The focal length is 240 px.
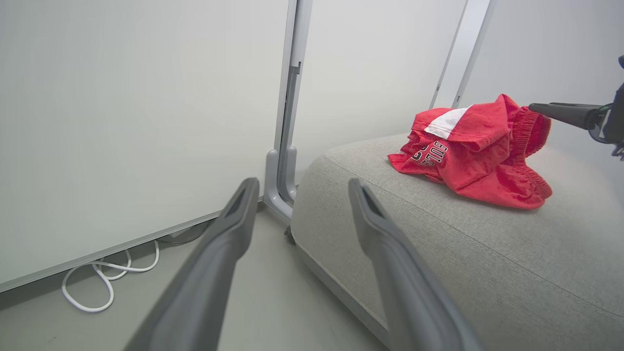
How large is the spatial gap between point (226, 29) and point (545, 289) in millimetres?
667

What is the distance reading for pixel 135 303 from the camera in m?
0.487

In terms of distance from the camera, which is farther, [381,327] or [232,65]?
[232,65]

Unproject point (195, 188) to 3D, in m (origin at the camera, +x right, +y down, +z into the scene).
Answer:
(-0.294, 0.053, 0.601)

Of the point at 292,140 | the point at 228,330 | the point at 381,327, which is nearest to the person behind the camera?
the point at 381,327

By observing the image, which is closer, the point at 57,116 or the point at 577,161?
the point at 57,116

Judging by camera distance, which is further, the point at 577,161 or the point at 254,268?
the point at 577,161

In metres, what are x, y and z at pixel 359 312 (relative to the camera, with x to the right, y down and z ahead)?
(0.093, 0.283, 0.459)

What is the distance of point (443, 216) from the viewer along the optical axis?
1.105 feet

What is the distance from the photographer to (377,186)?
15.97 inches

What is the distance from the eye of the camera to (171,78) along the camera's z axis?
46.8 cm

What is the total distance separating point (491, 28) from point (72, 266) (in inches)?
68.67

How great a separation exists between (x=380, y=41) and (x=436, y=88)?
70.5cm

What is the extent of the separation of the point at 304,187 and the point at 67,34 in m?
0.472

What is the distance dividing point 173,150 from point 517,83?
144.2 centimetres

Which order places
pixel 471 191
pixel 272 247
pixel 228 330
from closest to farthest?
pixel 471 191, pixel 228 330, pixel 272 247

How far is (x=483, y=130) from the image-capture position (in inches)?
13.57

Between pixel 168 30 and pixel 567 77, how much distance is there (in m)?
1.450

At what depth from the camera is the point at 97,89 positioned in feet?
1.294

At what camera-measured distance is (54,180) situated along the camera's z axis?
39.9 centimetres

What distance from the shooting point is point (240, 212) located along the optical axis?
0.280ft

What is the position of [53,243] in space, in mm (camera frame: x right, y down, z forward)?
(-496, 146, 431)

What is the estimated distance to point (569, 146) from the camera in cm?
98.1
